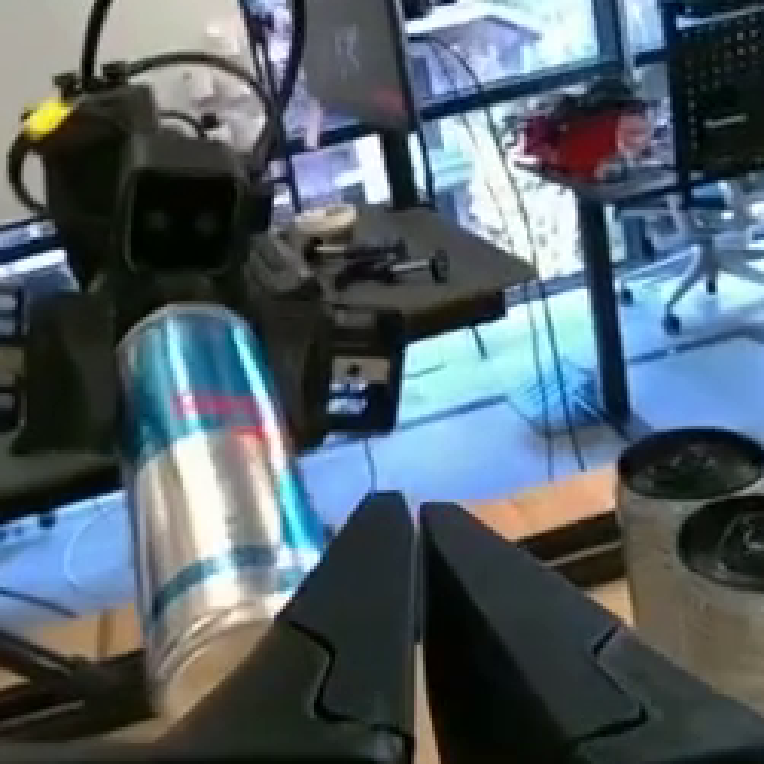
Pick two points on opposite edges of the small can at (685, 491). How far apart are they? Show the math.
Physical size ≈ 7.0 cm
Endpoints: (631, 592), (720, 429)
Apparent size = √((720 - 631)² + (592 - 429)²) = 186 px
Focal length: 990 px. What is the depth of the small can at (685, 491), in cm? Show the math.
Depth = focal length × physical size / apparent size = 990 × 7.0 / 186 = 37.3 cm
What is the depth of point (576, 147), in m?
2.622
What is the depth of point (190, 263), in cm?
39.4
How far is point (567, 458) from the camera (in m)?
2.792
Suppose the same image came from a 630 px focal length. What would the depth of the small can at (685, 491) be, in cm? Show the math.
Depth = focal length × physical size / apparent size = 630 × 7.0 / 186 = 23.7 cm
